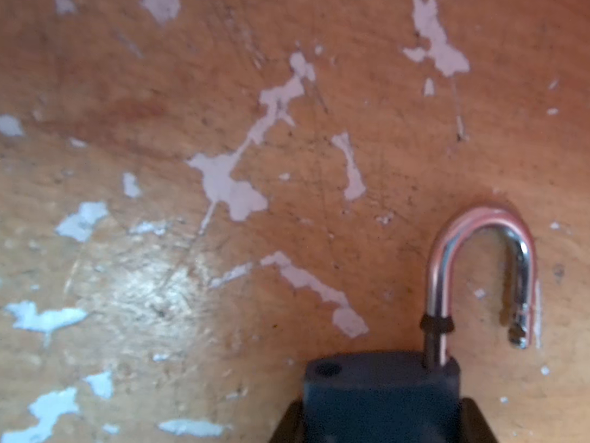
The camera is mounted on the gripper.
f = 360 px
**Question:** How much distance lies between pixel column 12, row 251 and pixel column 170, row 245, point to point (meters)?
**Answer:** 0.030 meters

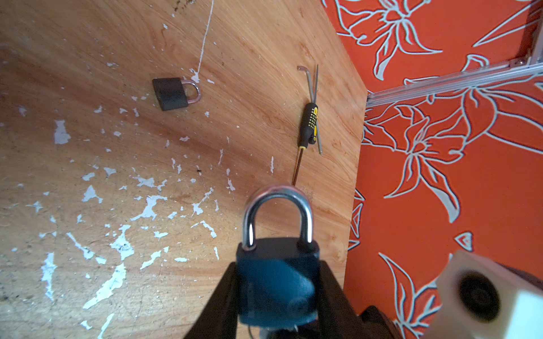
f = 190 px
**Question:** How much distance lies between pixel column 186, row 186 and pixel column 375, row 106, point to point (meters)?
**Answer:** 0.759 meters

